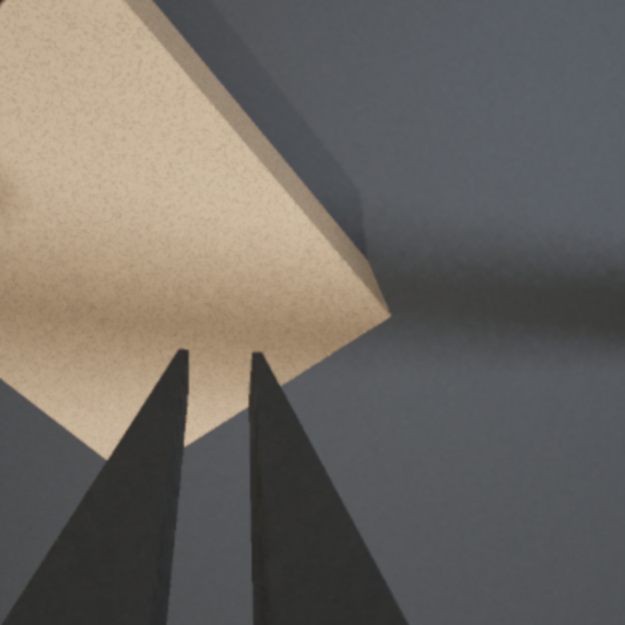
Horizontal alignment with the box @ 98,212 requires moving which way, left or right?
left
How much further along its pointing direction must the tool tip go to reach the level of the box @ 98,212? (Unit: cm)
11.0 centimetres
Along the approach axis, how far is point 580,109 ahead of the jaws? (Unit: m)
0.165 metres
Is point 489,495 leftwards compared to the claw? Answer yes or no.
no
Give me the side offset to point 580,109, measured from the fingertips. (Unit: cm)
16.0 centimetres to the right
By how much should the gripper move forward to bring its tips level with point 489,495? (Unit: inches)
6.7 inches
